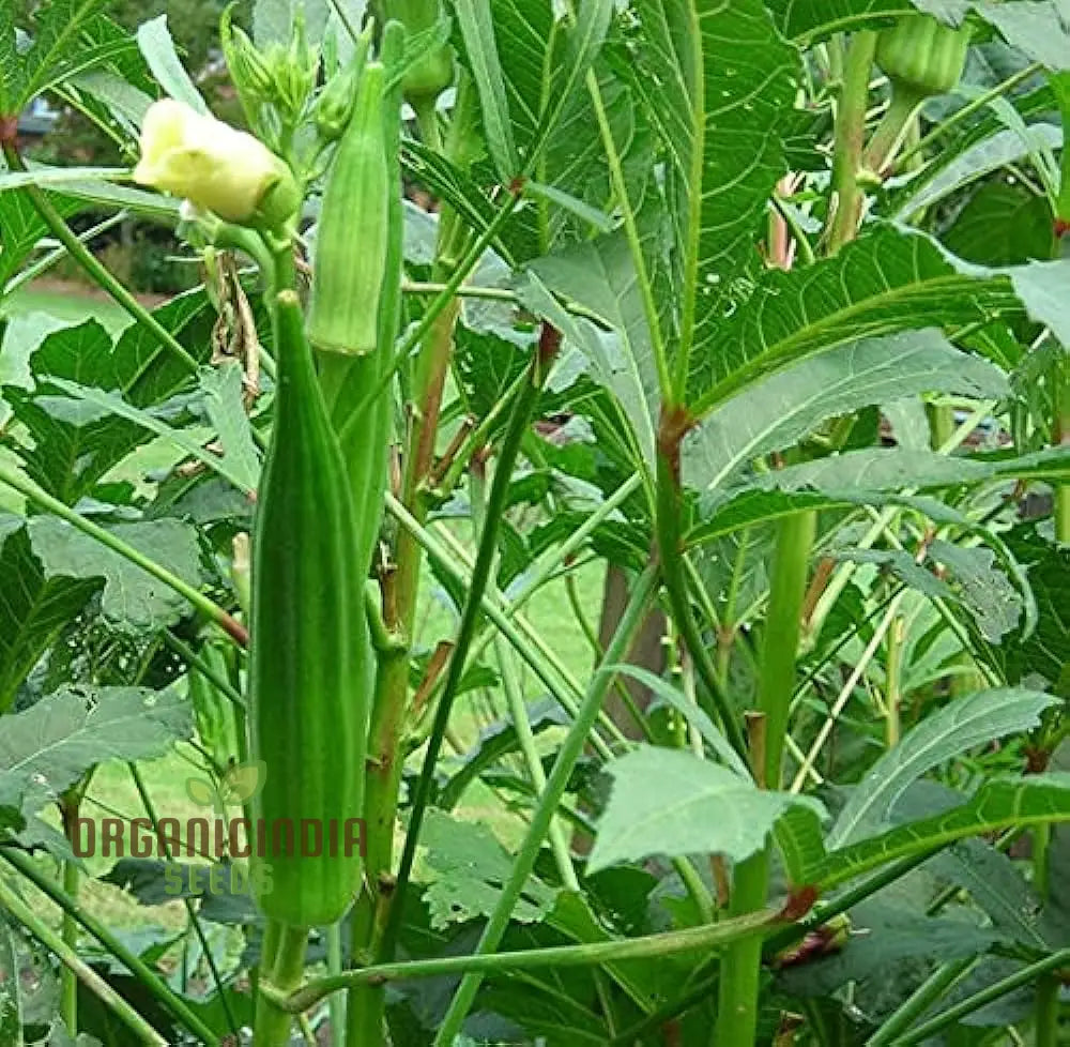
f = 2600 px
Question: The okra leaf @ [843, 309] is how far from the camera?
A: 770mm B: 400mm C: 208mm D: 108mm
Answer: A

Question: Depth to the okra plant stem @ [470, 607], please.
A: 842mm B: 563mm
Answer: A

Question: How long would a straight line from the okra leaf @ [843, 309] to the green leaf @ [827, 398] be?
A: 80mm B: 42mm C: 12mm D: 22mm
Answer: A

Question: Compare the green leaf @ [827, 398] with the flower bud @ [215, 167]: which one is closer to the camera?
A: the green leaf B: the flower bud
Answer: B

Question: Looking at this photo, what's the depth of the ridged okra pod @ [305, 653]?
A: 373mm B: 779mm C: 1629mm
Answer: B

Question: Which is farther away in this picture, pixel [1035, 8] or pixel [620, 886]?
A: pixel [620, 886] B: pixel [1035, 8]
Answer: A

